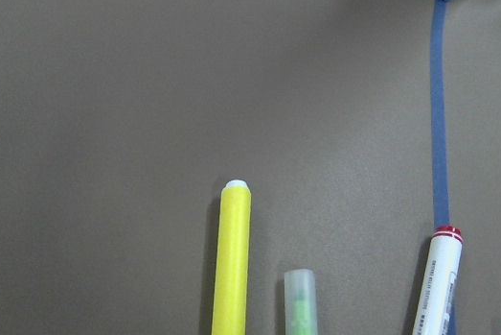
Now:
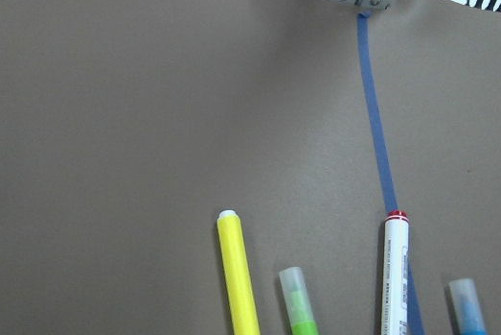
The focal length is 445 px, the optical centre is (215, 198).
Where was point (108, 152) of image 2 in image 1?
[2, 31]
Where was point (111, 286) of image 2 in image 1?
out of view
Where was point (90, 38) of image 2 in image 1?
out of view
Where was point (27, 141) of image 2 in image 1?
out of view
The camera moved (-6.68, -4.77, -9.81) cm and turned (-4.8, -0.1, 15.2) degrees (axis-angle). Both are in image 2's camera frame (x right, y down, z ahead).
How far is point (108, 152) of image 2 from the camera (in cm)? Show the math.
Same point in image 1: (2, 31)
Lens distortion: small
With the camera's turn undone = (2, 31) rotated by (4.8, 0.1, -15.2) degrees = (-46, 52)
Parallax in x = -46 - 108 = -154 px
Pixels from centre = -46 - 215 = -261 px
Depth = (focal length * move right - pixels from centre * move ahead) / parallax = (445 * (-6.68) - (-261) * (-9.81)) / (-154) = (-2972.6 - 2560.41) / (-154) = -5533.01 / (-154) = 35.9 cm
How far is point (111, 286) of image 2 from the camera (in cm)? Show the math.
Same point in image 1: out of view, so can't triangulate
Estimated depth ≈ 31.1 cm
